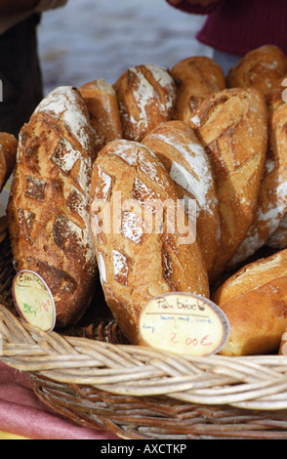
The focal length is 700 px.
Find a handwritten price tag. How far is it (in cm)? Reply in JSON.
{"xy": [184, 324], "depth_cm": 59.7}
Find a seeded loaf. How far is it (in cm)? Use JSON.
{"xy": [56, 201], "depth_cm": 78.1}
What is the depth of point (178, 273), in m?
0.72
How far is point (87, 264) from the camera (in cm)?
79.4
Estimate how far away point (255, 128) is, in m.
0.85
